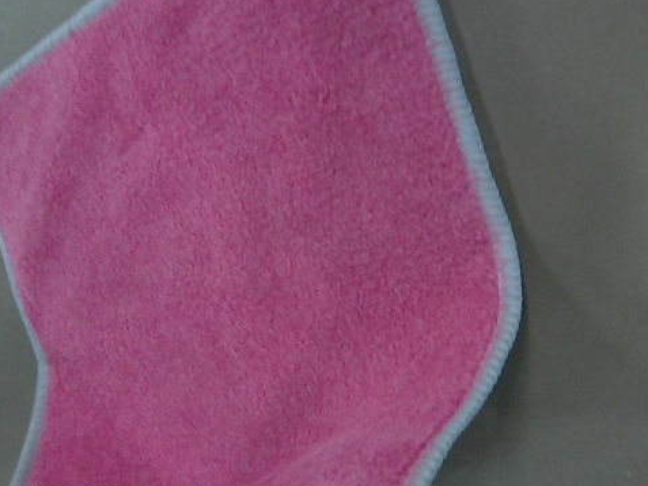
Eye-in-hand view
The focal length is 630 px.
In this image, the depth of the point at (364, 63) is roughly 7.3 inches.
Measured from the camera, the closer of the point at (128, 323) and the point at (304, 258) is the point at (304, 258).
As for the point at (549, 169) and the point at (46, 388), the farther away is the point at (46, 388).
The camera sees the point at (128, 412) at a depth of 11.3 inches.
